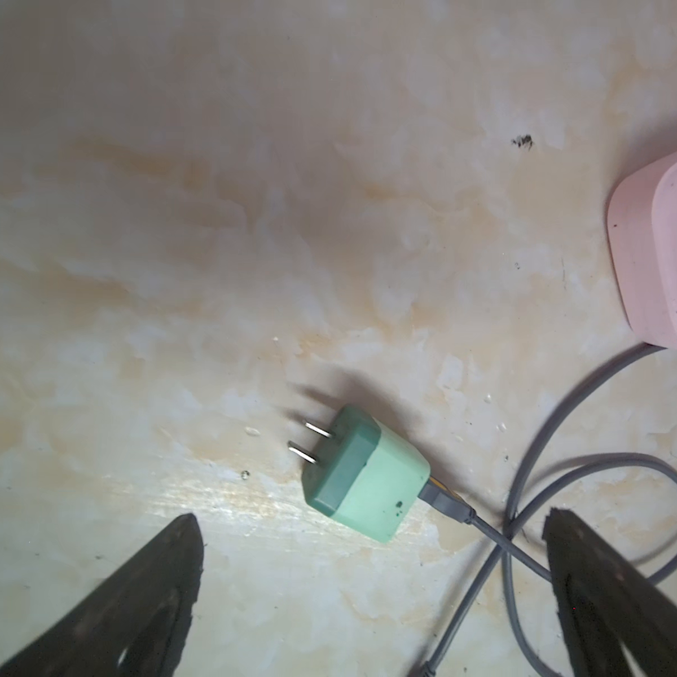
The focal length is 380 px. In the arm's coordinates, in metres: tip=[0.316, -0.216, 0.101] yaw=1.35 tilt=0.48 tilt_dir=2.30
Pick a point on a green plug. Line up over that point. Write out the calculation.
Green plug: pixel (366, 471)
Going straight down, the gripper lands at: (315, 422)
Gap right in the image ≈ 0.018 m
Gap up in the image ≈ -0.013 m
Image right, in the arm's axes = (cos(yaw), sin(yaw)) = (cos(1.35), sin(1.35)) = (0.219, 0.976)
Image up, in the arm's axes = (-sin(yaw), cos(yaw)) = (-0.976, 0.219)
Move = gap right × image right + gap up × image up = 0.018 × (0.219, 0.976) + (-0.013) × (-0.976, 0.219) = (0.017, 0.015) m
Target = tip + move = (0.316, -0.216) + (0.017, 0.015) = (0.333, -0.201) m
Length of the move = √(0.017² + 0.015²) = 0.023 m
Lined up before the move (within 0.02 m)? 0.023 ≥ 0.02, so no
